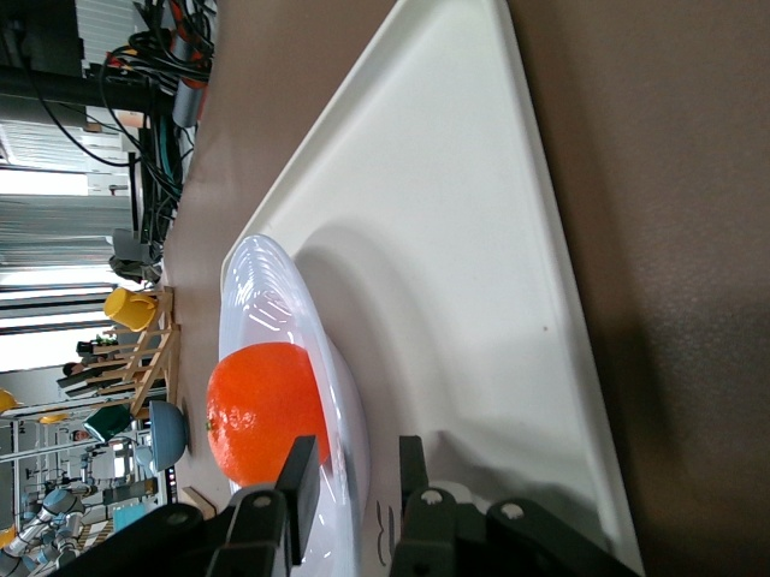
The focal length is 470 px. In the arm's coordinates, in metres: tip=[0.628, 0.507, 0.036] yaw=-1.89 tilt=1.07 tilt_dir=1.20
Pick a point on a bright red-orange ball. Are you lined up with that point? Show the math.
Bright red-orange ball: pixel (264, 409)
Spot straight below the gripper: (357, 459)
Error right in the image ≈ -0.056 m
Error up in the image ≈ 0.006 m
Image right, in the arm's axes = (cos(yaw), sin(yaw)) = (cos(-1.89), sin(-1.89)) = (-0.314, -0.949)
Image up, in the arm's axes = (-sin(yaw), cos(yaw)) = (0.949, -0.314)
Move = error right × image right + error up × image up = -0.056 × (-0.314, -0.949) + 0.006 × (0.949, -0.314) = (0.023, 0.051) m
Goal = tip + move = (0.628, 0.507) + (0.023, 0.051) = (0.651, 0.558) m
Length of the move = √(0.023² + 0.051²) = 0.056 m
Lined up (within 0.02 m)? 0.056 ≥ 0.02, so no
